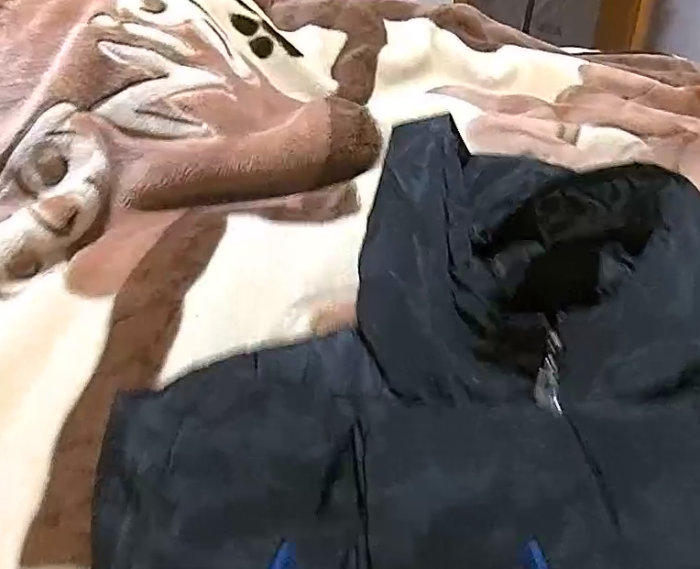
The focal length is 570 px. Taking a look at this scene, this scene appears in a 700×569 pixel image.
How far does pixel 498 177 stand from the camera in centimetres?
49.2

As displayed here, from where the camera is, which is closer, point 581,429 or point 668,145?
point 581,429

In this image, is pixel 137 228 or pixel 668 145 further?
pixel 668 145

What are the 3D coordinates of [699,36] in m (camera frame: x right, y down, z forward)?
(1.442, -1.175, 1.950)

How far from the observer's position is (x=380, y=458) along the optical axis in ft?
0.81

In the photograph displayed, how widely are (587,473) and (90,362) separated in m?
0.33

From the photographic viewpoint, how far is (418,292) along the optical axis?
0.34 meters

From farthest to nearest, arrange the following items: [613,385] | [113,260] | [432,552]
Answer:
[113,260] → [613,385] → [432,552]

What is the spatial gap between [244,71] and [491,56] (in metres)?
0.45

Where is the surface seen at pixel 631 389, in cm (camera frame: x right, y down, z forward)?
(16.6, 5.7, 30.0)

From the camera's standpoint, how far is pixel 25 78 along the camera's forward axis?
507mm

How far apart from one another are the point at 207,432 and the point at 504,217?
0.949ft

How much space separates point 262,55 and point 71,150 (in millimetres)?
280

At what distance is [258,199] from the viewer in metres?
0.55

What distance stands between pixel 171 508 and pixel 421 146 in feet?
0.96

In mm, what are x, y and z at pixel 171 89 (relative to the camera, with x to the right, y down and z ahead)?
(-180, -203, 531)

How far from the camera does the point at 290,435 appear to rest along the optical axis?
0.861 ft

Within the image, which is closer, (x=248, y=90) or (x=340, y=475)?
(x=340, y=475)

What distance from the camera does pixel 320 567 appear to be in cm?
21.5

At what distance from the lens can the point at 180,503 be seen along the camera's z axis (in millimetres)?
232

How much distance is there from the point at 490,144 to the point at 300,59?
292 mm

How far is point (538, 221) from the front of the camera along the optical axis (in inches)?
17.31

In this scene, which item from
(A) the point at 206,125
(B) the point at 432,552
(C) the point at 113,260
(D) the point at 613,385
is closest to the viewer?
(B) the point at 432,552
